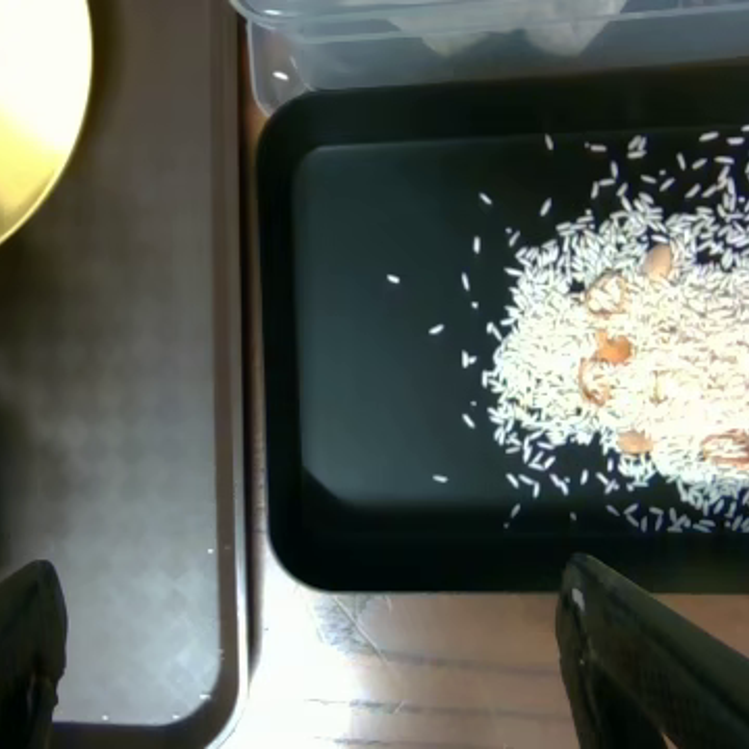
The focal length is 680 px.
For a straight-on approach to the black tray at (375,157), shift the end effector 3.1 cm right and 3.6 cm up.
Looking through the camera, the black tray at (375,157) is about 28.2 cm away.
